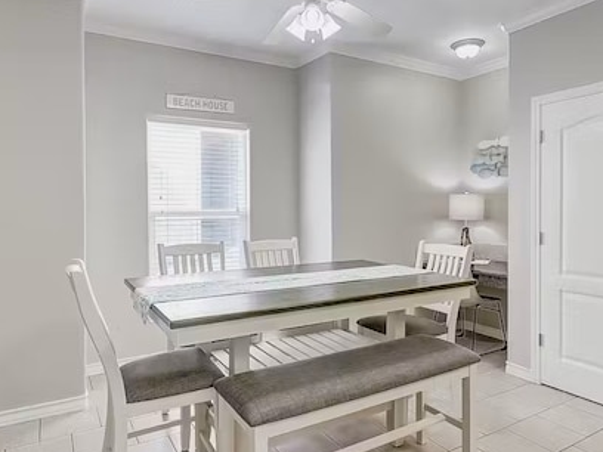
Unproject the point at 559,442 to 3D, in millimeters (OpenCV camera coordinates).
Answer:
(1384, 1160, 2502)

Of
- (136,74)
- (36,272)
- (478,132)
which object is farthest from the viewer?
(478,132)

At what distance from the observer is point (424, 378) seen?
6.86 feet

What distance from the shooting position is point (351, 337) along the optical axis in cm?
274

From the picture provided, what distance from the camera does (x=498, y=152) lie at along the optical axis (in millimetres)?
4358

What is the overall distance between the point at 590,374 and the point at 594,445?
25.4 inches

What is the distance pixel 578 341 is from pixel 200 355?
2.44 meters

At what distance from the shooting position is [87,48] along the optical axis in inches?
140

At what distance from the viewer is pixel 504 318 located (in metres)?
4.36

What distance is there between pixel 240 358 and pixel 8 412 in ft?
5.48

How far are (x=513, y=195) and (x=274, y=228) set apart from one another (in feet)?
6.80

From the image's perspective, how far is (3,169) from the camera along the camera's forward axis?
2773mm

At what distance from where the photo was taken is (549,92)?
124 inches

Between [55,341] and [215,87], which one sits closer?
[55,341]

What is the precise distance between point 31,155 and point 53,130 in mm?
200

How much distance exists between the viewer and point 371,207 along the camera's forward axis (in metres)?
4.26

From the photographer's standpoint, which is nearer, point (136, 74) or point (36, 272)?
point (36, 272)

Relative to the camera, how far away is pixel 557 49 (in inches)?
123

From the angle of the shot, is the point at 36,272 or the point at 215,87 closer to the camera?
the point at 36,272

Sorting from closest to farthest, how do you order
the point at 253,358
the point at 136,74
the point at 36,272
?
the point at 253,358 → the point at 36,272 → the point at 136,74

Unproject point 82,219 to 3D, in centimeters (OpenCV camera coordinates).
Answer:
(-138, -4, 300)

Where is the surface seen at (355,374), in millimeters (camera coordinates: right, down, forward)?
(227, 621, 1970)

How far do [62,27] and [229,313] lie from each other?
226 centimetres
